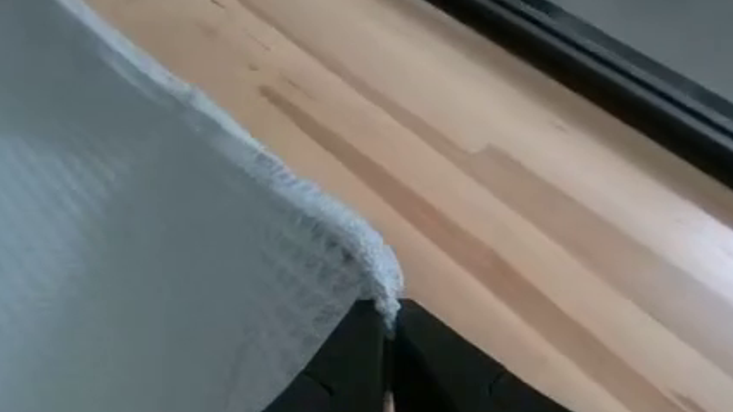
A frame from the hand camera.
Depth reading at the point at x=425, y=69? (Unit: cm)
34.2 centimeters
From where this photo was taken, how far away is the point at x=30, y=111? (Unit: cm)
28.7 centimeters
Distance, the point at x=506, y=361 to the point at x=38, y=247? (Unit: cm)
21.0 centimeters
